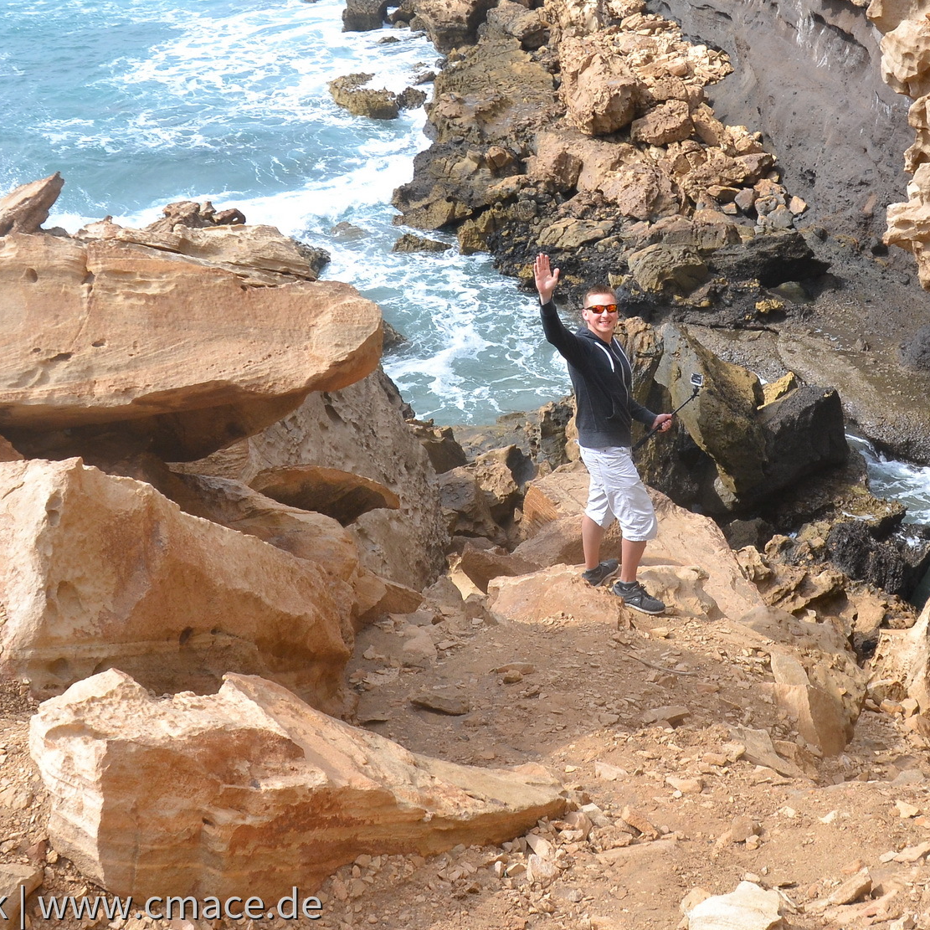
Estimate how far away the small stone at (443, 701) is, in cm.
543.4
